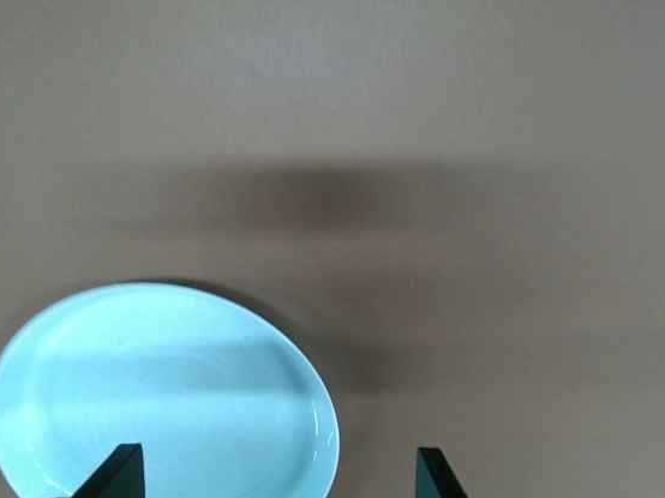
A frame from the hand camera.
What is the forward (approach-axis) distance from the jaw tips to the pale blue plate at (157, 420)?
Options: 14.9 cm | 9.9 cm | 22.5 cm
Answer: 9.9 cm
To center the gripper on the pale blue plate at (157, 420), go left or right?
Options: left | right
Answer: left
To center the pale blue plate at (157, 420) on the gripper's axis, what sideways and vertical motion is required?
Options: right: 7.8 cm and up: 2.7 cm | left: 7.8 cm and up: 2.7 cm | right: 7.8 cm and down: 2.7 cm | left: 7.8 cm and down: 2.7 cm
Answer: left: 7.8 cm and down: 2.7 cm
